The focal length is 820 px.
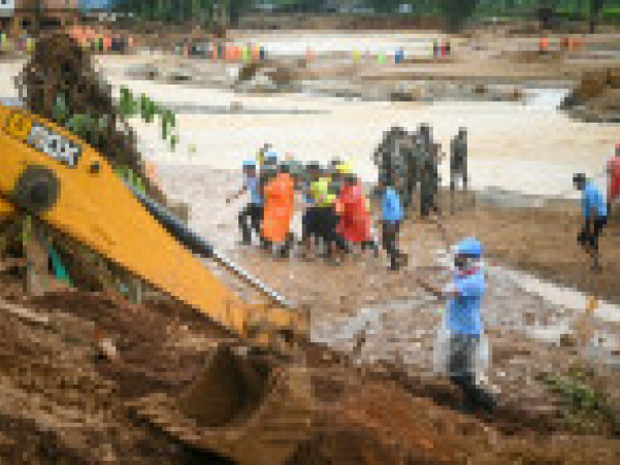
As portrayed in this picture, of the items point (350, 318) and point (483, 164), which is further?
point (483, 164)

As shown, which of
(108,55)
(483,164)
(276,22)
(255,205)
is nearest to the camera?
(255,205)

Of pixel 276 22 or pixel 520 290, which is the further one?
pixel 276 22

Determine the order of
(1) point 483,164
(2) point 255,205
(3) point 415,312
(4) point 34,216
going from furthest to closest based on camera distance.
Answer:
(1) point 483,164 > (2) point 255,205 > (3) point 415,312 > (4) point 34,216

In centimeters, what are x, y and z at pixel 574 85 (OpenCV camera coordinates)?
(1201, -672, 3809)

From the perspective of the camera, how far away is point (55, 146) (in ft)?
12.0

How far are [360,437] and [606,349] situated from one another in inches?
247

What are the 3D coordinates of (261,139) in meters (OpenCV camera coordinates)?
(-1.52, -2.90, 25.66)

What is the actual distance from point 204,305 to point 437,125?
24.8m

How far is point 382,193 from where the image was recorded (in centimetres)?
1667

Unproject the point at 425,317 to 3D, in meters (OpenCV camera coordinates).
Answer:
(1.34, 0.98, 9.62)

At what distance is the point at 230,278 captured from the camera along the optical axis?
10642 millimetres

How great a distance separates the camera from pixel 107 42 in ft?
172

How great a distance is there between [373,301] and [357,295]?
0.40m

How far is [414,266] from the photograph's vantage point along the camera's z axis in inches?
484

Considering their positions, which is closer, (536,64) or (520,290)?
(520,290)

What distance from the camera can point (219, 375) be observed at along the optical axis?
3.64 meters

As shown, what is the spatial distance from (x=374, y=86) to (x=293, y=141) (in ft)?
44.5

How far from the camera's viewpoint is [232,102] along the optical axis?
33.2 metres

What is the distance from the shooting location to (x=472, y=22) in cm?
7258

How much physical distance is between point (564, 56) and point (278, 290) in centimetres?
3871

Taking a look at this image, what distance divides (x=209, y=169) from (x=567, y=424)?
15.0 m

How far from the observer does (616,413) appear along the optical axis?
7035 mm
